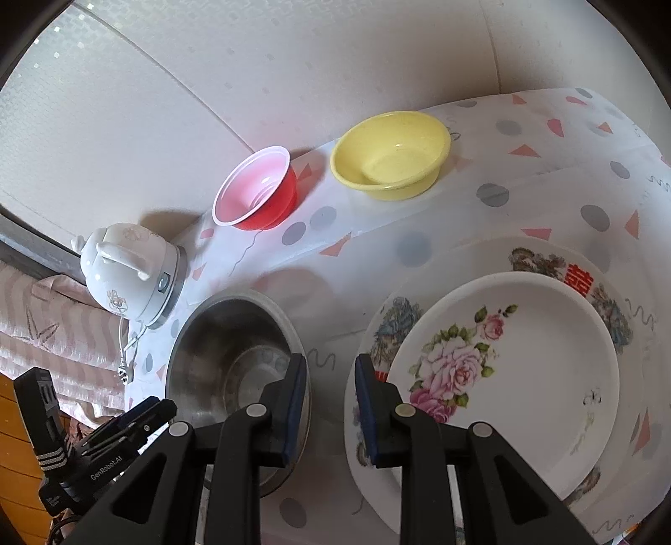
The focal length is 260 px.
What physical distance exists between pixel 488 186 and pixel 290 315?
0.21 m

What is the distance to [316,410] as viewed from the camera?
0.19 meters

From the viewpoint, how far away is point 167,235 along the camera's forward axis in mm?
415

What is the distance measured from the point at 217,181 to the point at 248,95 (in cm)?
14.9

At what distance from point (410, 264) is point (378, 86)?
247mm

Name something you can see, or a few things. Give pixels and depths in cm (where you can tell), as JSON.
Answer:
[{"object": "larger decorated plate", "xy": [587, 273]}, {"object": "rose plate", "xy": [516, 377], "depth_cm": 12.4}]

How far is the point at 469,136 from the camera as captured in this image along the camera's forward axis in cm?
21.0

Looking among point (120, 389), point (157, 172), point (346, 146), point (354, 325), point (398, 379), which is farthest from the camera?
point (120, 389)

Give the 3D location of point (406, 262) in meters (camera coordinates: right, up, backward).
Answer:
(0.060, 0.023, -0.196)

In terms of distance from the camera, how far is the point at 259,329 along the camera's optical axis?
0.22m

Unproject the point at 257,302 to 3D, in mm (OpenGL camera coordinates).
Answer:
(-55, -8, -188)

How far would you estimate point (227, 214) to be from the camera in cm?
28.8

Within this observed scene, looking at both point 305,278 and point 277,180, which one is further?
point 277,180

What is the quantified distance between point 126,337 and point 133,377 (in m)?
0.12

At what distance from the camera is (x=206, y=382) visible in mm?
233

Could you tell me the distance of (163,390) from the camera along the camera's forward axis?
0.969 feet

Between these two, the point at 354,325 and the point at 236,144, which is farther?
the point at 236,144

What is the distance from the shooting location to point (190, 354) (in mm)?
227
